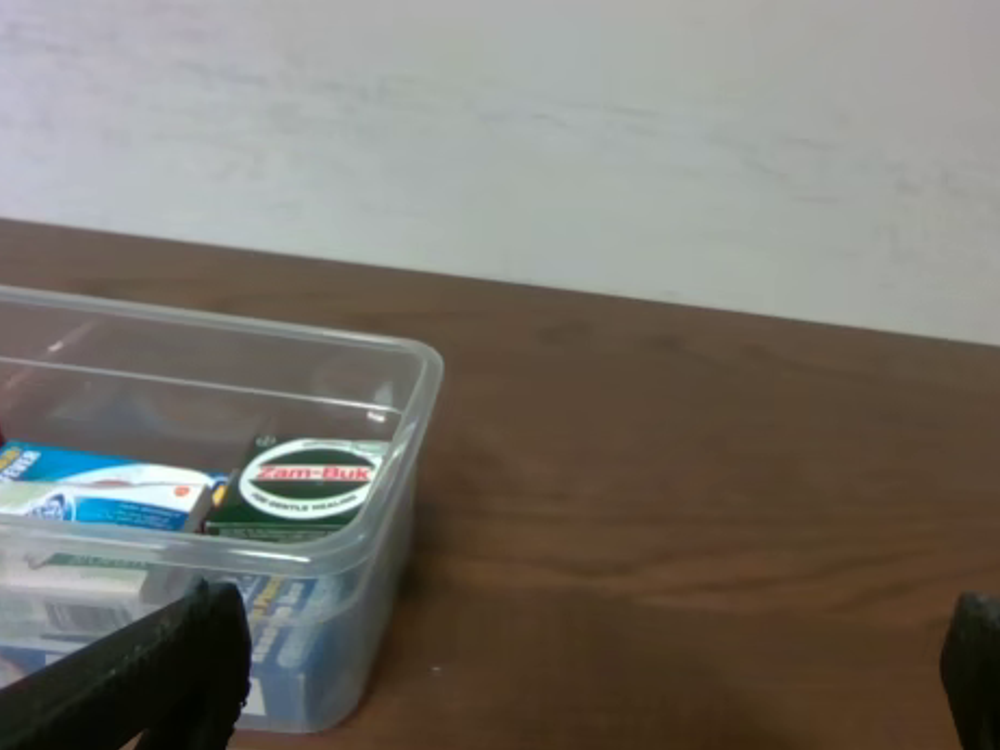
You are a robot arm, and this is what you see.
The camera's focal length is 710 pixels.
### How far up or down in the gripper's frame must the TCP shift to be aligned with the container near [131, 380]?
4.8 cm down

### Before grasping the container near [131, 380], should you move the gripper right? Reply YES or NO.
NO

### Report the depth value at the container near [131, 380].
about 29.4 cm

